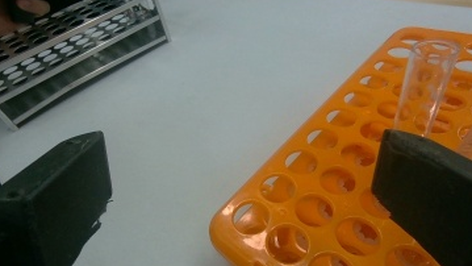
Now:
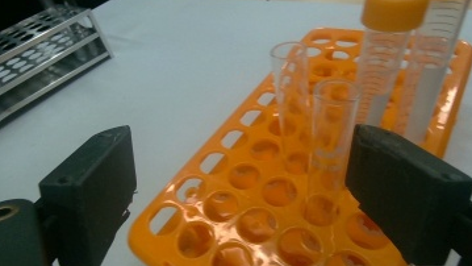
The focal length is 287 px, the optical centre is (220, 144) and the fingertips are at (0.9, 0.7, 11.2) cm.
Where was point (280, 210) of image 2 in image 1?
[384, 223]
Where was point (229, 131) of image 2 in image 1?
[315, 129]
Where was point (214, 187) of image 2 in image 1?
[305, 189]
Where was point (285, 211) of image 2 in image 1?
[390, 225]
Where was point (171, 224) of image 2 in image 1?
[257, 222]
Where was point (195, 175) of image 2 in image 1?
[281, 173]
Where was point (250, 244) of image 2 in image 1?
[351, 256]
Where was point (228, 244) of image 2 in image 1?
[324, 252]
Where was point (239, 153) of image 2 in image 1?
[330, 155]
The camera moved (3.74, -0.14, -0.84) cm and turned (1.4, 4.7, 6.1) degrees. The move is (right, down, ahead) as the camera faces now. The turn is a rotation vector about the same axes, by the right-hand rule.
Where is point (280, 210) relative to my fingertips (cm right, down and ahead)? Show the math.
Same point in image 1: (384, 223)
Lens distortion: small
Corrected for the turn = (384, 223) rotated by (-1.4, -4.7, -6.1) degrees = (362, 211)
Shift in x = 362 − 280 = 82 px
Pixels from centre = 362 − 220 = 142 px
Depth = (focal length × move right − pixels from centre × move ahead) / shift = (287 × 3.74 − 142 × (-0.84)) / 82 = (1073.38 − (-119.28)) / 82 = 1192.66 / 82 = 14.5 cm
Right of the camera = (x − centre x) × depth / focal length = (280 − 220) × 14.5 / 287 = 3.0 cm
Down from the camera = (y − centre y) × depth / focal length = (210 − 144) × 14.5 / 287 = 3.3 cm
From the fingertips = (right, down, depth) − fingertips = (3.0, 3.3, 14.5) − (0.9, 0.7, 11.2) = (2.1, 2.6, 3.3) cm
Between the fingers? no
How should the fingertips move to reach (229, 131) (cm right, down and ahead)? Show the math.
Same point in image 1: (315, 129)
Lens distortion: small
Corrected for the turn = (315, 129) rotated by (-1.4, -4.7, -6.1) degrees = (288, 128)
Shift in x = 288 − 229 = 59 px
Pixels from centre = 288 − 220 = 68 px
Depth = (focal length × move right − pixels from centre × move ahead) / shift = (287 × 3.74 − 68 × (-0.84)) / 59 = (1073.38 − (-57.12)) / 59 = 1130.5 / 59 = 19.2 cm
Right of the camera = (x − centre x) × depth / focal length = (229 − 220) × 19.2 / 287 = 0.6 cm
Down from the camera = (y − centre y) × depth / focal length = (131 − 144) × 19.2 / 287 = -0.9 cm
From the fingertips = (right, down, depth) − fingertips = (0.6, -0.9, 19.2) − (0.9, 0.7, 11.2) = (-0.3, -1.6, 8.0) cm
Between the fingers? no
